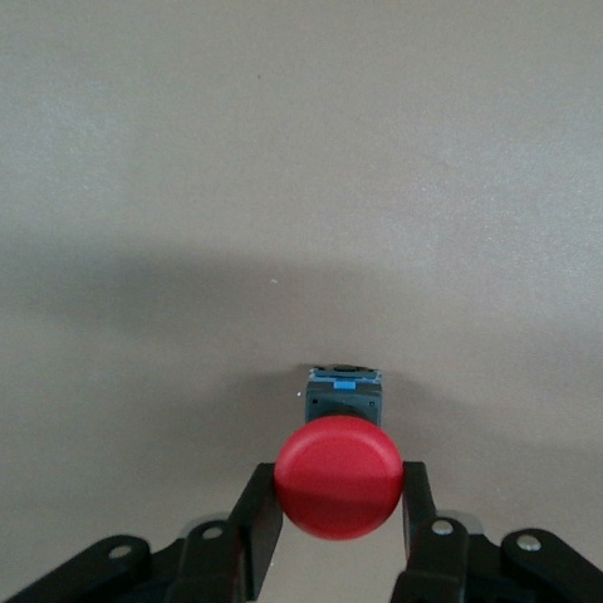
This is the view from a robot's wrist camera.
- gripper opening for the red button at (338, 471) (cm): 3.8
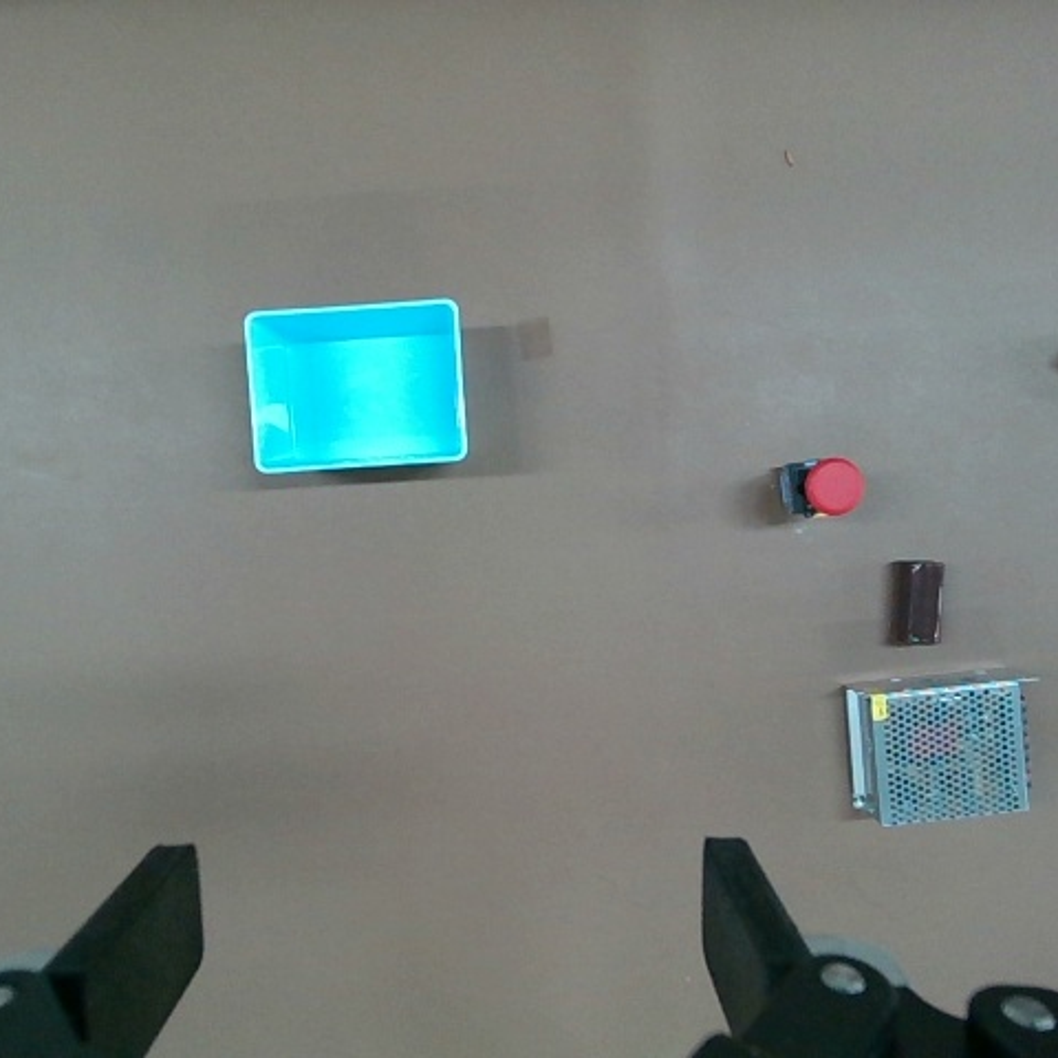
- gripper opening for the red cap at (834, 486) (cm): 3.9
